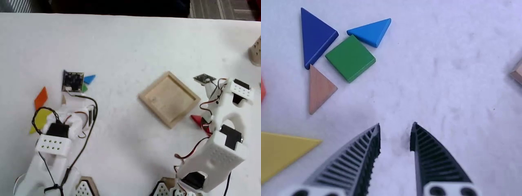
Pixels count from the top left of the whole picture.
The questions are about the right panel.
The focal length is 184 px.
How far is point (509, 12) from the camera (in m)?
0.20
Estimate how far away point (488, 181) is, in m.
0.17
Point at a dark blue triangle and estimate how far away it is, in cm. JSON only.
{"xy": [316, 34], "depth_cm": 18.9}
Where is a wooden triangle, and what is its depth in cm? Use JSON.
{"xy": [320, 87], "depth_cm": 17.8}
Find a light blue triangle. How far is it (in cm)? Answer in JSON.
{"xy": [370, 32], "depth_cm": 19.1}
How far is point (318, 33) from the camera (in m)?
0.19
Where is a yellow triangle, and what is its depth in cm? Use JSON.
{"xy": [281, 151], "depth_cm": 16.4}
